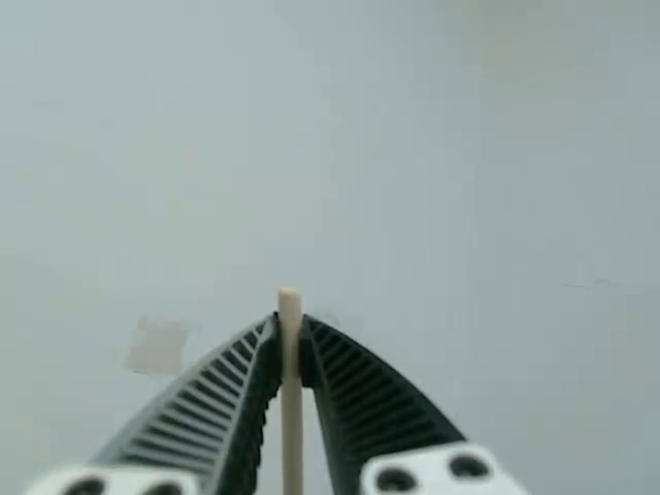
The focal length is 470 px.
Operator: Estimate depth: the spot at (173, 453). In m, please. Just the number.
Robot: 0.078
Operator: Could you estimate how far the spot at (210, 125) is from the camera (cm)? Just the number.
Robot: 40.0
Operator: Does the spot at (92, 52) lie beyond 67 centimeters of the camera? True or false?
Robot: false
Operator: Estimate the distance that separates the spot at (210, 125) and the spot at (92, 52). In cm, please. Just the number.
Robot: 10.2
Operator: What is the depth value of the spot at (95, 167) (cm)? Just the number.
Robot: 36.8
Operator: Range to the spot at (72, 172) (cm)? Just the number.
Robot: 36.5
